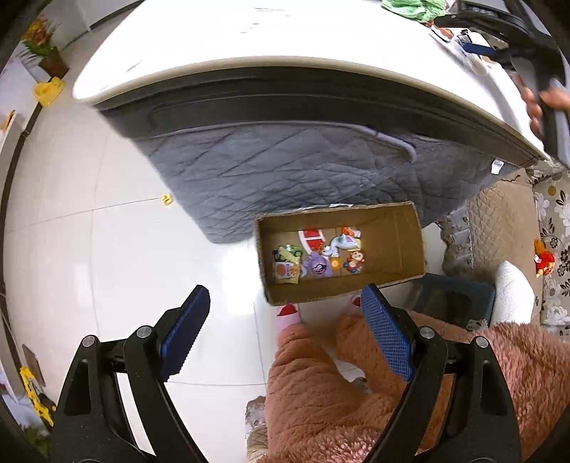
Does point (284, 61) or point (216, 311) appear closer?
point (284, 61)

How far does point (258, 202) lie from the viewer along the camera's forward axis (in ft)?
1.387

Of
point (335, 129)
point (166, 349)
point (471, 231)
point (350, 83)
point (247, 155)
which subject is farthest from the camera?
point (471, 231)

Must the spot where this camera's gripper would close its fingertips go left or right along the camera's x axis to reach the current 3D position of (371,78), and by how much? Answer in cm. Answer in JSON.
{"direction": "right", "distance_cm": 6.3}

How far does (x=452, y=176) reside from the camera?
335 mm

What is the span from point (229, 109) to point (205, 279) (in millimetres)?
722

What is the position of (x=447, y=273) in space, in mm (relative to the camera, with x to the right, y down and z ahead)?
(776, 202, 836)

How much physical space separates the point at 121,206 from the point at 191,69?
95.9cm

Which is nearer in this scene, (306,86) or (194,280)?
(306,86)

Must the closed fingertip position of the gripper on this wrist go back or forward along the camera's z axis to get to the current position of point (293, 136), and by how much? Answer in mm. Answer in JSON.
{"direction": "forward", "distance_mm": 89}

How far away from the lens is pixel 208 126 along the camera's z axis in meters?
0.183

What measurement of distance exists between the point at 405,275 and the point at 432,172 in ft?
0.999

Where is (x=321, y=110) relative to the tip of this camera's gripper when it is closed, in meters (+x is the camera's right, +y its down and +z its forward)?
(0.031, -0.142, 0.043)

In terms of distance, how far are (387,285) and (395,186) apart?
22.1cm

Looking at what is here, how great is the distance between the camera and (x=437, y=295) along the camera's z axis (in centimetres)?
63.1

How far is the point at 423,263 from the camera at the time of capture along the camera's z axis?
18.16 inches

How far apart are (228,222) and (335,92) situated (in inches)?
17.00

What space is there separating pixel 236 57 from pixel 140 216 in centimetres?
90.0

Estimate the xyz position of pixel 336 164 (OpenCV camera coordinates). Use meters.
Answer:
(0.071, -0.096, 0.297)

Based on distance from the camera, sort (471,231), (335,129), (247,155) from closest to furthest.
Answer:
(335,129) < (247,155) < (471,231)

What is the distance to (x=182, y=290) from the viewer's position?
2.475ft

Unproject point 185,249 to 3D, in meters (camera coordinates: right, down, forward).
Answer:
(-0.392, 0.070, 0.782)

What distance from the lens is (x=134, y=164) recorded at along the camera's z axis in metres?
0.816

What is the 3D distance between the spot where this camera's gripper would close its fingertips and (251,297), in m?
0.695

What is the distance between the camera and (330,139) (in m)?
0.229

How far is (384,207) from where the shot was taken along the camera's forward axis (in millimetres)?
488

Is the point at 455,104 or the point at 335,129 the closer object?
the point at 455,104
